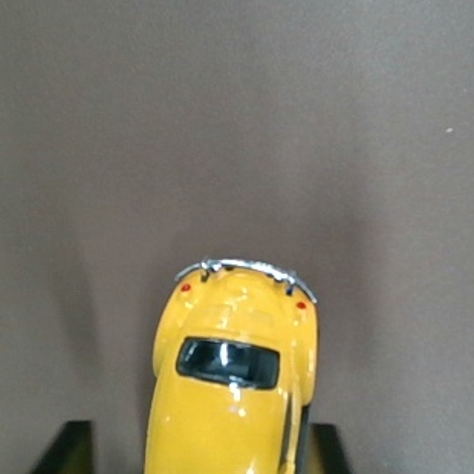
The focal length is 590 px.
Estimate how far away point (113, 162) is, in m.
0.177
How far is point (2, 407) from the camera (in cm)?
19.0
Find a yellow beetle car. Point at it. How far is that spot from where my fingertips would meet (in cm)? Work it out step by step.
Where the fingertips would meet: pixel (204, 453), depth: about 16.4 cm
Yellow beetle car: pixel (237, 326), depth: about 15.2 cm
Ahead = object depth - fingertip depth = 15.2 - 16.4 = -1.2 cm
Right of the fingertips: about 0.9 cm
Down from the fingertips: about -3.7 cm
Distance = sqrt(ahead^2 + right^2 + down^2) = sqrt((-1.2)^2 + 0.9^2 + (-3.7)^2) = 4.0 cm
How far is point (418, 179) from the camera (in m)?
0.168
